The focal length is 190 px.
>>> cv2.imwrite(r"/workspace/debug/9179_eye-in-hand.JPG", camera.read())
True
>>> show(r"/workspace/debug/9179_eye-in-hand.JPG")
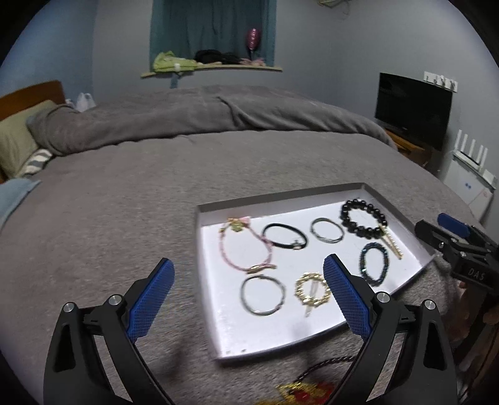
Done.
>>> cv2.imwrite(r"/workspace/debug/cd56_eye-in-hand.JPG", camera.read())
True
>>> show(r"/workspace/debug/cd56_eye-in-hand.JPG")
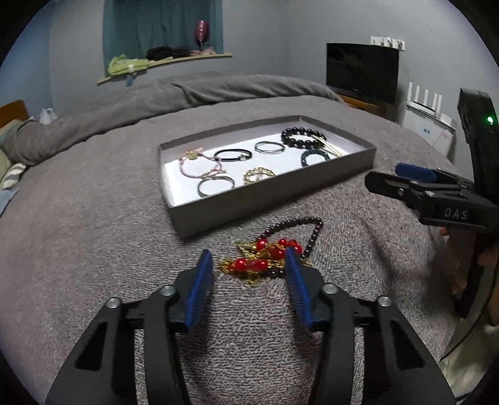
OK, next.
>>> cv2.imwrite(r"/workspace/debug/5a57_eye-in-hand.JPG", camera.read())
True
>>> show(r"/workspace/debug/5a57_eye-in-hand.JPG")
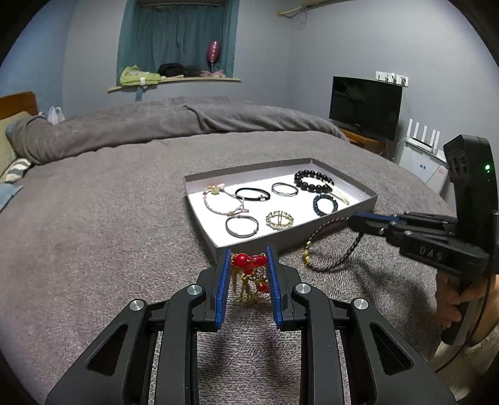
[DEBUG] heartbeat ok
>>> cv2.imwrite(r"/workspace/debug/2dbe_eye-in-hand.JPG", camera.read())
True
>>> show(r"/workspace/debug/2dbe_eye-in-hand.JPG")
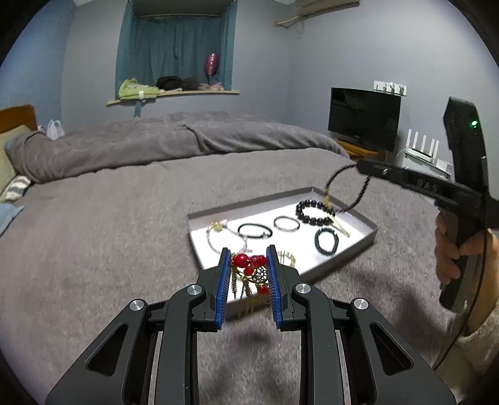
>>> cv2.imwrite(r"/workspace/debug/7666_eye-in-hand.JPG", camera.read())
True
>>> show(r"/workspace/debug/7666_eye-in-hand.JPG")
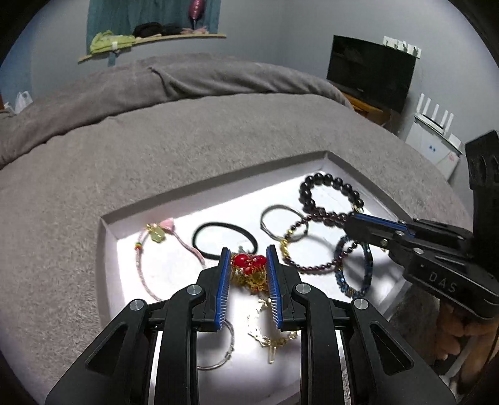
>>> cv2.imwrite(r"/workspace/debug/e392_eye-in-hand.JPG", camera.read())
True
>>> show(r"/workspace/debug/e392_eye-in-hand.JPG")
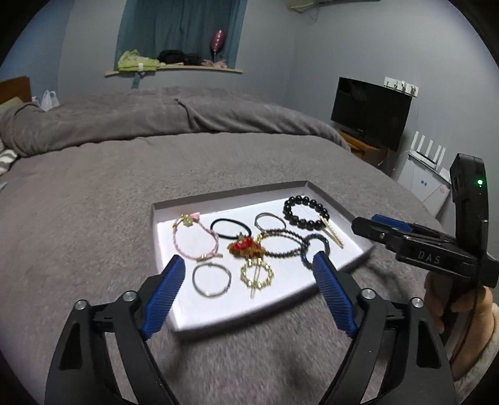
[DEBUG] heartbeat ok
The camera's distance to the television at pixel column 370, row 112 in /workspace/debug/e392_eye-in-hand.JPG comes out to 114.6 centimeters.
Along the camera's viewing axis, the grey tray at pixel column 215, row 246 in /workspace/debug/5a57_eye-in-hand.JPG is 17.3 centimeters out.
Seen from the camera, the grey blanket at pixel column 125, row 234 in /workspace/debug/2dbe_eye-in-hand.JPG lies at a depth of 31.5 centimeters.
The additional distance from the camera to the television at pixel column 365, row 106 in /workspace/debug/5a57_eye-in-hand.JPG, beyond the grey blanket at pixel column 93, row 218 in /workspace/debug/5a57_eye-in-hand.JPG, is 95.3 centimeters.
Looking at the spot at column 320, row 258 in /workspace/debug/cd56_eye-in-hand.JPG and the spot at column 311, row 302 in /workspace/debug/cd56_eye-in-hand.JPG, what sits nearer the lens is the spot at column 311, row 302 in /workspace/debug/cd56_eye-in-hand.JPG.
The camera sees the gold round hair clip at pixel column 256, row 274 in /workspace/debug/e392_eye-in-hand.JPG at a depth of 22.3 centimeters.
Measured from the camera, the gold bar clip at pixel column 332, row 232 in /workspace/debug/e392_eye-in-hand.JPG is 29.0 centimeters away.
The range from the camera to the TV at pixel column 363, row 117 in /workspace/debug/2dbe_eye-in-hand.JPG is 124.8 centimeters.
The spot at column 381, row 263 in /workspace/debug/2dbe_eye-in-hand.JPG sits 25.6 centimeters from the camera.
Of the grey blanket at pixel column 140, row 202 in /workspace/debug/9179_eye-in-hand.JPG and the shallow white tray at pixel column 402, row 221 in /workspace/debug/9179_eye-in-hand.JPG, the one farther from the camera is the grey blanket.
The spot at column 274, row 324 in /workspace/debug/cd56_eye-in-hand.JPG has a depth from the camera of 10.5 centimeters.
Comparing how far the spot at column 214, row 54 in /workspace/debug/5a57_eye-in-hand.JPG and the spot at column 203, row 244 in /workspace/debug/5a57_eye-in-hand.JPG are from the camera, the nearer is the spot at column 203, row 244 in /workspace/debug/5a57_eye-in-hand.JPG.
